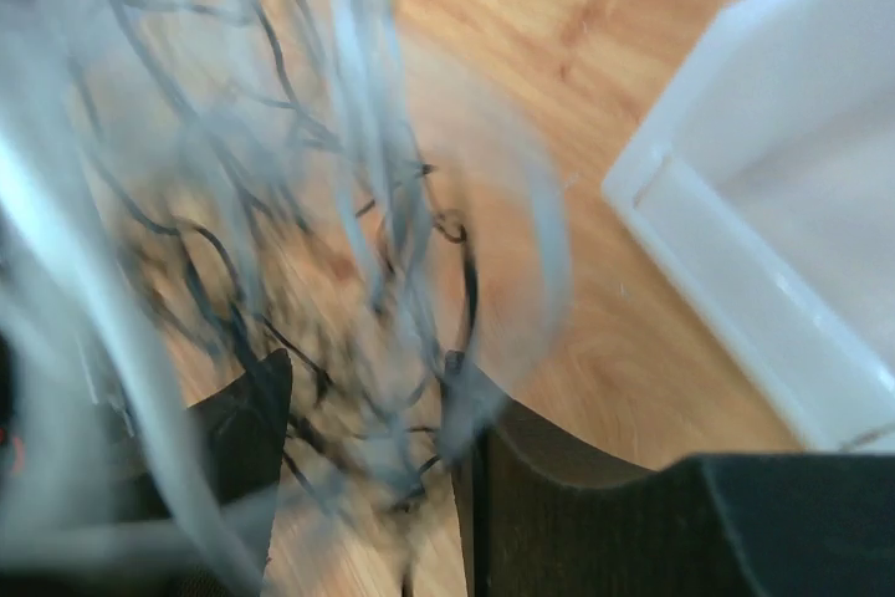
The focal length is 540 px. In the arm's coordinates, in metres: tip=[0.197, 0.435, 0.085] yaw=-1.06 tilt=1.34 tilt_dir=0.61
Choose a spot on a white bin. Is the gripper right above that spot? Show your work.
White bin: pixel (762, 183)
Where the gripper would land: (446, 422)
Error right in the image ≈ 0.126 m
Error up in the image ≈ 0.076 m
Image right, in the arm's axes = (cos(yaw), sin(yaw)) = (cos(-1.06), sin(-1.06)) = (0.489, -0.872)
Image up, in the arm's axes = (-sin(yaw), cos(yaw)) = (0.872, 0.489)
Move = error right · image right + error up · image up = 0.126 · (0.489, -0.872) + 0.076 · (0.872, 0.489) = (0.128, -0.073) m
Goal = tip + move = (0.197, 0.435) + (0.128, -0.073) = (0.325, 0.362) m
Length of the move = √(0.128² + (-0.073)²) = 0.147 m
Lined up (within 0.02 m)? 0.147 ≥ 0.02, so no
